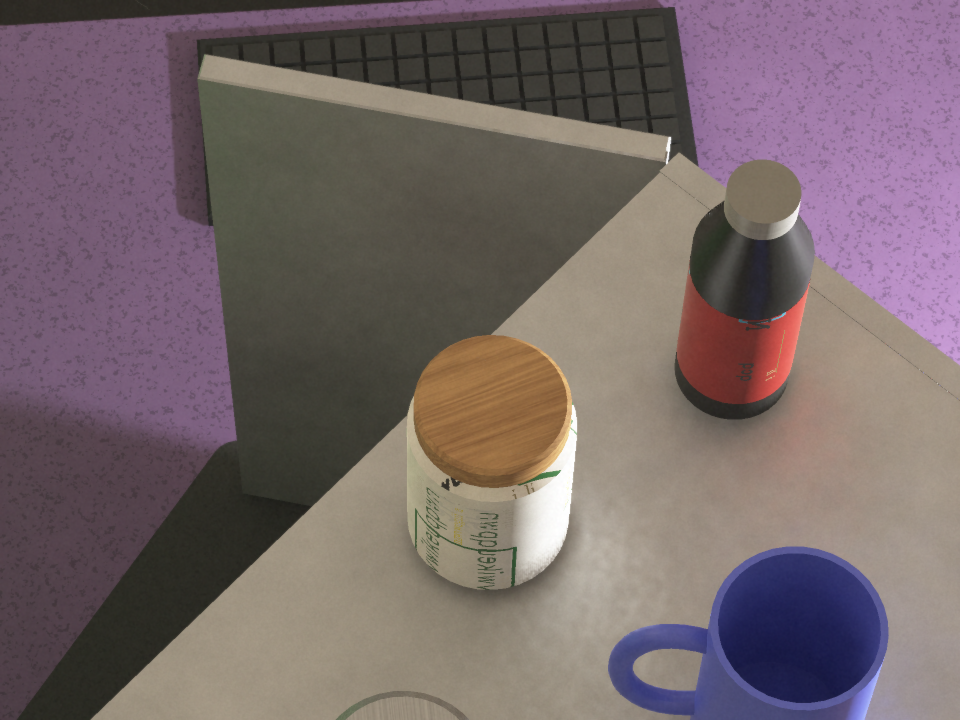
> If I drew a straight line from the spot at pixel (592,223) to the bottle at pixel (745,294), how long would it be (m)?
0.23 metres
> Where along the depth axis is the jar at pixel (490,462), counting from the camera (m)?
1.27 metres
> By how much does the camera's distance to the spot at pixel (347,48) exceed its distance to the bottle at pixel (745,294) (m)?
0.69 metres
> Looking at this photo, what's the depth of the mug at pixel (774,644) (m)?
1.33 metres
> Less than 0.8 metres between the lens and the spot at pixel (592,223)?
No
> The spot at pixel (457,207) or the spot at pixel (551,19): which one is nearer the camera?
The spot at pixel (457,207)
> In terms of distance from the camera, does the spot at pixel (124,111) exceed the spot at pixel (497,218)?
Yes
